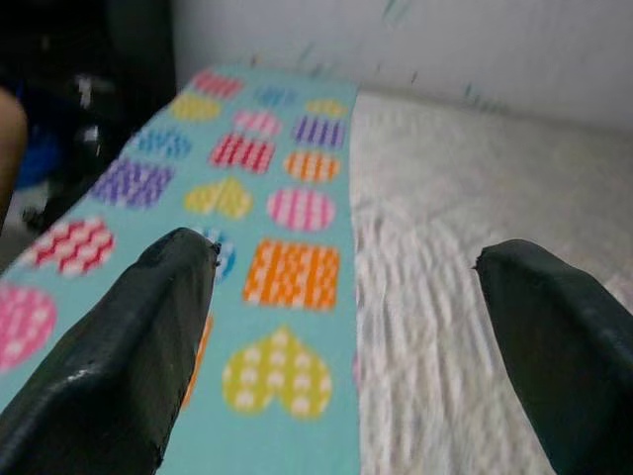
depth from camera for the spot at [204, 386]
Seen from the camera, the spot at [204, 386] lies at a depth of 17.7 inches.

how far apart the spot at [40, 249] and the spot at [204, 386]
The actual distance between the spot at [40, 249] and the spot at [204, 386] is close to 13.2 inches.

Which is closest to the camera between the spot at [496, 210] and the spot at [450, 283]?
Of the spot at [496, 210] and the spot at [450, 283], the one in front from the camera's view is the spot at [450, 283].

